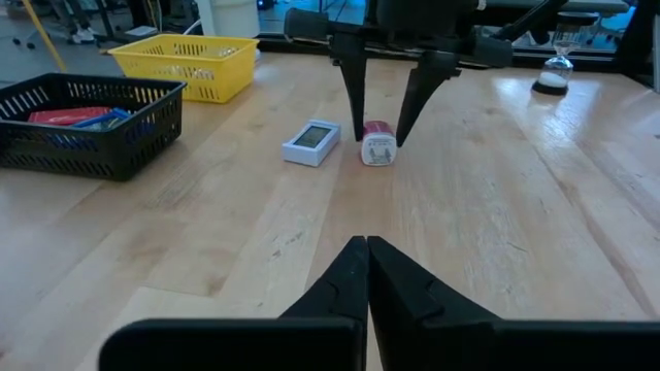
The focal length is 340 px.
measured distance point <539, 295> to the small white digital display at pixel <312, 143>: 20.9 centimetres.
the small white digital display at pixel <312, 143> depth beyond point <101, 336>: 14.5 centimetres.
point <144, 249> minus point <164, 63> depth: -18.1 centimetres.
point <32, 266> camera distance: 20.0 centimetres.
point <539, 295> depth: 19.2 centimetres.
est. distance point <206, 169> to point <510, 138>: 31.0 centimetres.
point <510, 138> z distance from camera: 35.6 centimetres.
